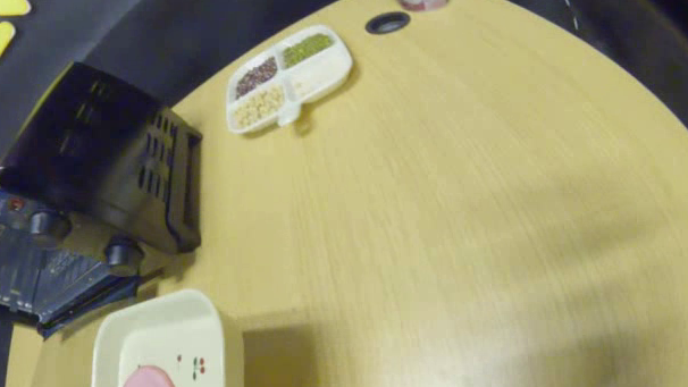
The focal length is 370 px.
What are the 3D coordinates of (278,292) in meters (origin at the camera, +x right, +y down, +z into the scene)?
(-0.045, 0.079, 0.247)

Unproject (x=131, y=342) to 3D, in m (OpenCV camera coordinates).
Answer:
(-0.121, 0.095, 0.169)

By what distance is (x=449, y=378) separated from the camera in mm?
162

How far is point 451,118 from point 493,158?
52mm

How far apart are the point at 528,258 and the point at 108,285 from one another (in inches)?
15.00

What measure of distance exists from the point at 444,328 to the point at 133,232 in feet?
0.80

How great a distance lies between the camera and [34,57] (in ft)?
1.54

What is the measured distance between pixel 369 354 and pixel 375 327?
0.71 inches

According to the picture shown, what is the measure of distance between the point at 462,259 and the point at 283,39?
1.270 ft

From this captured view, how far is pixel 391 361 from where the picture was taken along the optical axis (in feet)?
0.59

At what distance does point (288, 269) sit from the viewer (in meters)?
0.25

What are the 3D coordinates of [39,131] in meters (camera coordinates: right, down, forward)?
(-0.238, -0.079, 0.226)

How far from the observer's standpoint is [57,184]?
215 mm

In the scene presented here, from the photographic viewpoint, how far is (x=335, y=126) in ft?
1.05

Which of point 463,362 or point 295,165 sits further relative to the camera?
point 295,165

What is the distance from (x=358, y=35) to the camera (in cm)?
39.0

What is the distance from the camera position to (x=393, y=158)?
26.8 centimetres

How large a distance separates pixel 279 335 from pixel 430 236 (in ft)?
0.40

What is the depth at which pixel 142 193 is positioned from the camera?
0.951 ft

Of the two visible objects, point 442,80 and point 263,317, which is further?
point 442,80

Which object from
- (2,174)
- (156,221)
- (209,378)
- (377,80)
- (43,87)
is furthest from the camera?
(43,87)

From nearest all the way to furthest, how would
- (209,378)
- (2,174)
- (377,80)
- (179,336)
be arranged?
(209,378), (179,336), (2,174), (377,80)

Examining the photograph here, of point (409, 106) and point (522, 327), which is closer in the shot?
point (522, 327)
